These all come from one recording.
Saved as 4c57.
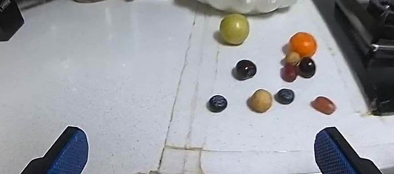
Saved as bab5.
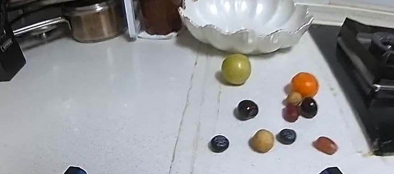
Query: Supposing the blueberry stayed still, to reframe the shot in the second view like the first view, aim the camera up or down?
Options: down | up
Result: down
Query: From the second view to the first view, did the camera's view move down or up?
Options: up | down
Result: down
